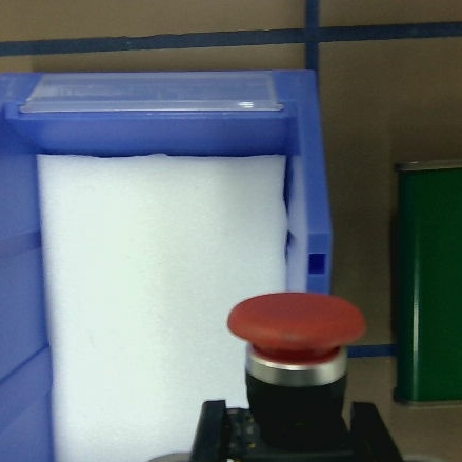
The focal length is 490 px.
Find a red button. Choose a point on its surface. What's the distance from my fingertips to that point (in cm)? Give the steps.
Where the fingertips would meet: pixel (295, 429), depth ≈ 16.0 cm
Red button: pixel (290, 326), depth ≈ 13.3 cm
Forward = object depth - fingertip depth = 13.3 - 16.0 = -2.7 cm
Right of the fingertips ≈ -0.3 cm
Down from the fingertips ≈ -3.8 cm
Total distance = sqrt(forward^2 + right^2 + down^2) = sqrt((-2.7)^2 + (-0.3)^2 + (-3.8)^2) = 4.7 cm
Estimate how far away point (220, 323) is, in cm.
35.1
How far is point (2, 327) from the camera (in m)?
0.296
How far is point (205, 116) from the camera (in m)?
0.296
